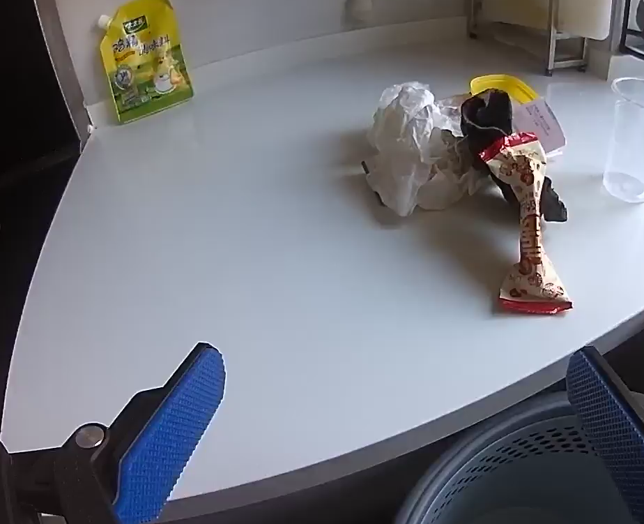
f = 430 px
1. depth from camera for the countertop located at x=257, y=264
Use mm. Leave out the unit.
317
2. Not the pixel distance, the real one: how far is the countertop located at x=257, y=264 from pixel x=224, y=347 (mm)? Leave out the unit.
75
3. Which would the camera see as farther away: pixel x=531, y=391 or pixel x=196, y=107?
pixel x=196, y=107
4. Depth difference? pixel x=69, y=261 vs. pixel x=224, y=347. Use mm. Leave out the unit.
95
5. Work out how far pixel x=325, y=151 is from pixel x=196, y=107. Use mm. Leave out the unit.
267
6. i need the depth for pixel x=512, y=489
Use mm. Leave out the unit.
361
